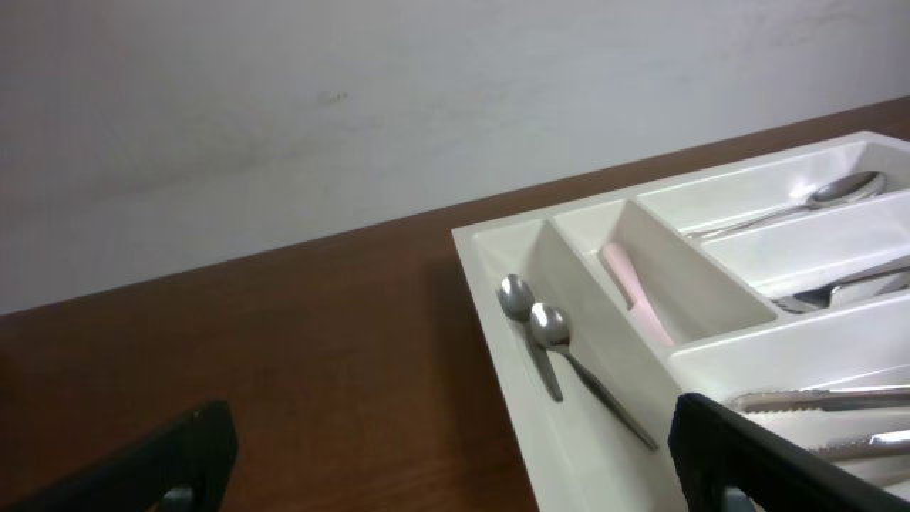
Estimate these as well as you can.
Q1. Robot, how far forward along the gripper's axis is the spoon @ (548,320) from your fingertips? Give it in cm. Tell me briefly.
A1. Approximately 22.6 cm.

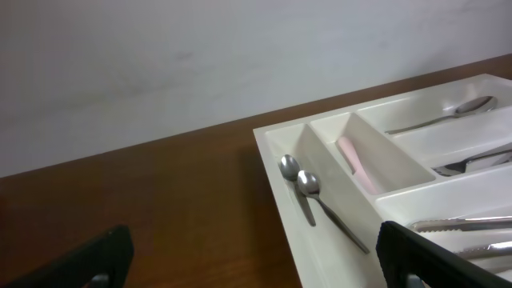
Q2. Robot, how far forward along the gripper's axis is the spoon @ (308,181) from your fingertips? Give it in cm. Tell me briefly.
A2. Approximately 22.6 cm.

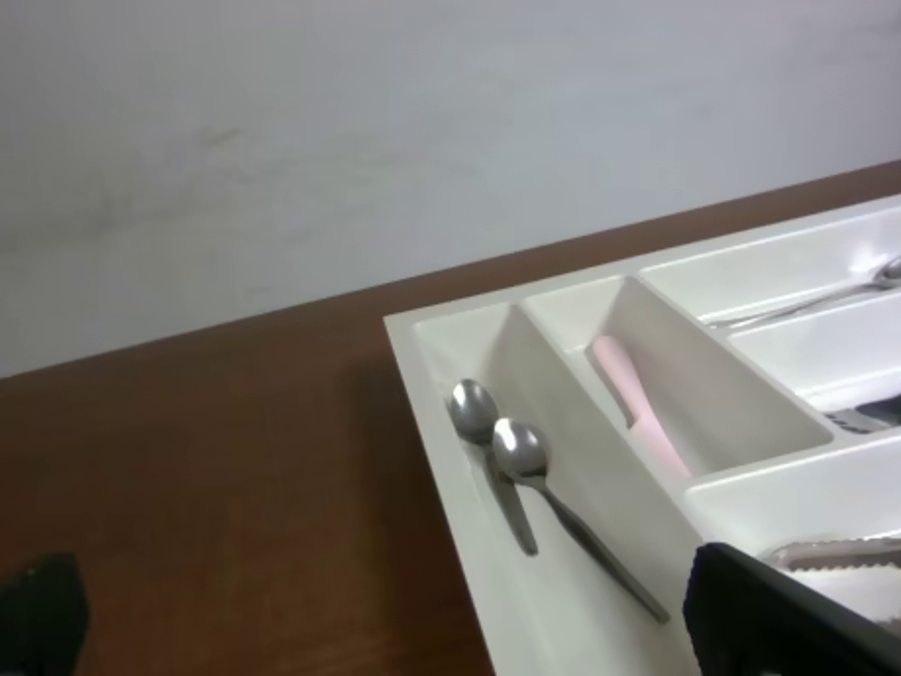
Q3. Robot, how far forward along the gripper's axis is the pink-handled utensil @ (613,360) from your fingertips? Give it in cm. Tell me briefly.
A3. Approximately 31.3 cm.

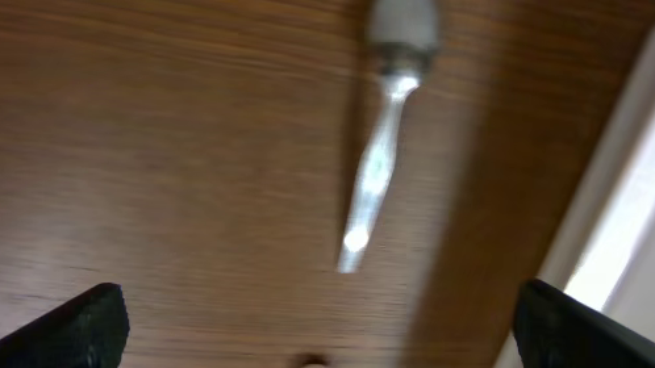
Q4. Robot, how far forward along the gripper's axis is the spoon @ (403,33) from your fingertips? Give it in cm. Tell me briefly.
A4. Approximately 10.0 cm.

